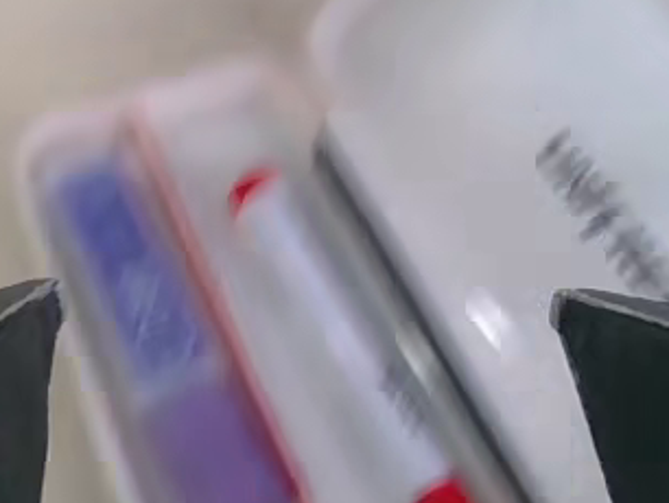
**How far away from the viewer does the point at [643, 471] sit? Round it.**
0.09m

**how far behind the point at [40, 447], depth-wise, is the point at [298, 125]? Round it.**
0.18m

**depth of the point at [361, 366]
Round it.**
0.23m

